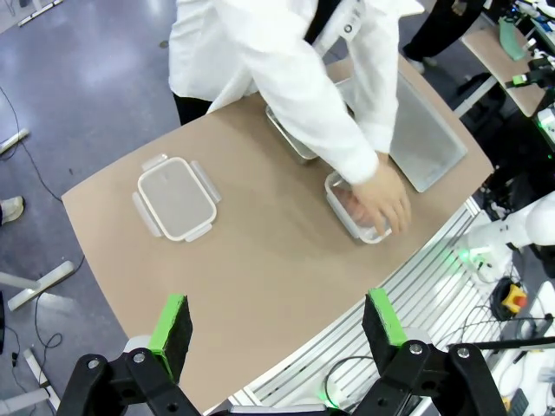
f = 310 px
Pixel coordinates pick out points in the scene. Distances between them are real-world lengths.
> What distance is there between the spot at pixel (428, 78) and the spot at pixel (320, 198)? Round it.
2.3 m
> Find an emergency-stop button and give the pixel.
(513, 299)
> Give the pixel coordinates of the brown table.
(259, 268)
> Work out how far the spot at pixel (467, 125) is from the spot at pixel (119, 328). Round it.
2.7 m
